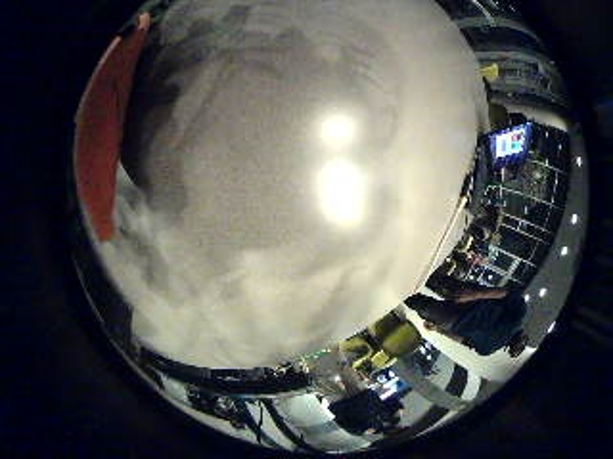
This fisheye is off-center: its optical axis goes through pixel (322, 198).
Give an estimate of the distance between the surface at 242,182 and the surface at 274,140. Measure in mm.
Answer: I'd say 32 mm.
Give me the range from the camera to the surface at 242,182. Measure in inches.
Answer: The surface at 242,182 sits about 3.1 in away.
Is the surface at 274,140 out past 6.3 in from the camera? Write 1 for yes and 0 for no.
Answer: 0
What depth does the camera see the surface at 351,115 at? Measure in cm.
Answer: 10.0 cm, roughly.
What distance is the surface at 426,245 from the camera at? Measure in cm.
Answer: It's about 22.6 cm away.
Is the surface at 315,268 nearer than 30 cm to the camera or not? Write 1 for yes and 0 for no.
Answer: 1
